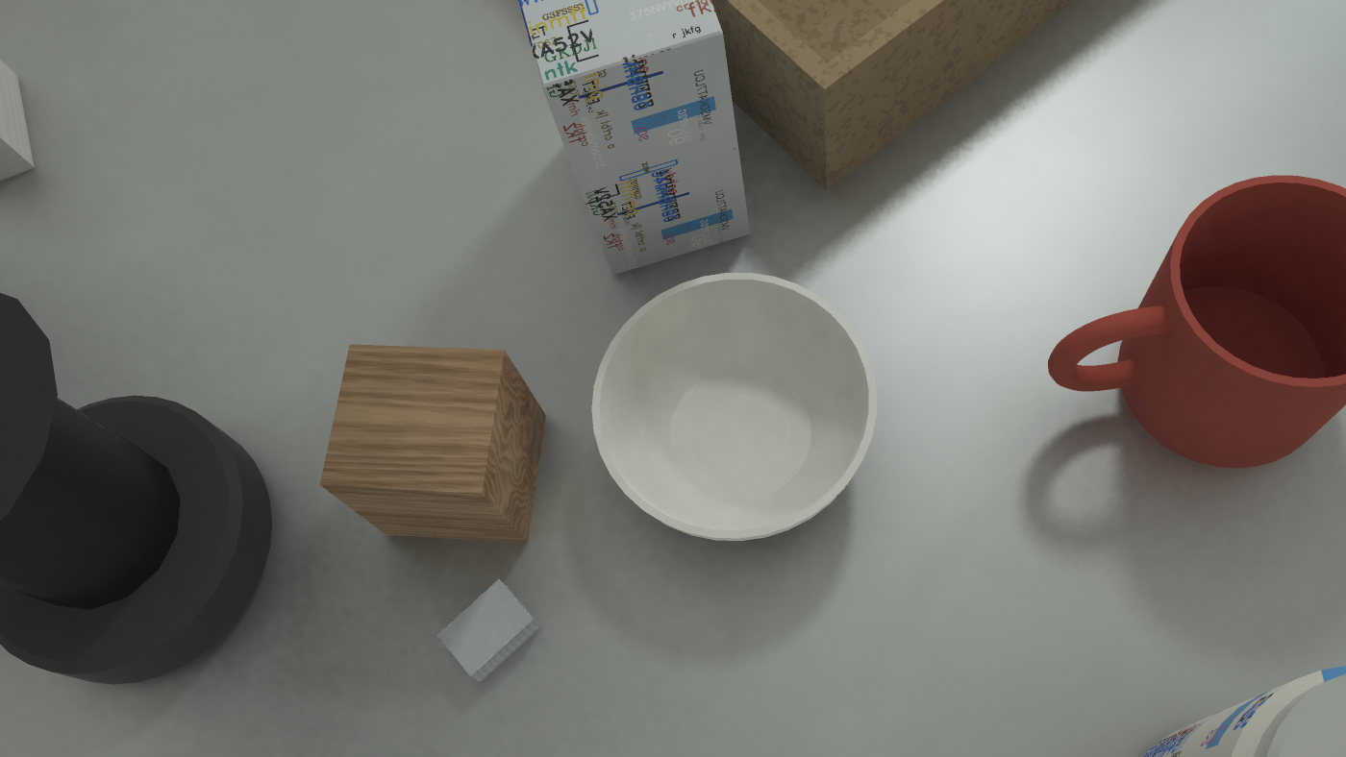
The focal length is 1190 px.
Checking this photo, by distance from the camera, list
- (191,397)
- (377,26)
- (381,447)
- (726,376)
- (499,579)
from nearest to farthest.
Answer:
(381,447) → (499,579) → (726,376) → (191,397) → (377,26)

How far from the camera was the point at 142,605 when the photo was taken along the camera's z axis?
0.461m

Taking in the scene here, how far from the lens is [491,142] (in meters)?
0.567

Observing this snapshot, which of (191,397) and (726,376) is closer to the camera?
(726,376)

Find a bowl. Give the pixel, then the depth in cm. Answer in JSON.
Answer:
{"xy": [735, 405], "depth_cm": 49.5}

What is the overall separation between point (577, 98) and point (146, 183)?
0.921 feet

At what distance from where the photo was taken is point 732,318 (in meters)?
0.492

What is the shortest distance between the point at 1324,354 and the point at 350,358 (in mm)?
378

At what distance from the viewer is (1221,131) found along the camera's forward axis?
1.707ft

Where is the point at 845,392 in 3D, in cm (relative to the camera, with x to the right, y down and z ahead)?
(6.8, 0.6, 47.4)

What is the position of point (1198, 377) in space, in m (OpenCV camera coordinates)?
(0.182, -0.001, 0.414)

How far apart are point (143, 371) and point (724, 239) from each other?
0.886ft

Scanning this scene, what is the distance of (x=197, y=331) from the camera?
54.7 cm

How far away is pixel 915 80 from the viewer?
510mm

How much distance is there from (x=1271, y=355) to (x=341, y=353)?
39.0cm

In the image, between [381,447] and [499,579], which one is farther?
[499,579]

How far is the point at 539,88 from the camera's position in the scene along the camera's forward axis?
57.5 centimetres

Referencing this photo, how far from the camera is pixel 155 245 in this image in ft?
1.865

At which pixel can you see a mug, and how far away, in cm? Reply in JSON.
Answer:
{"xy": [1253, 308], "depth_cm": 48.3}
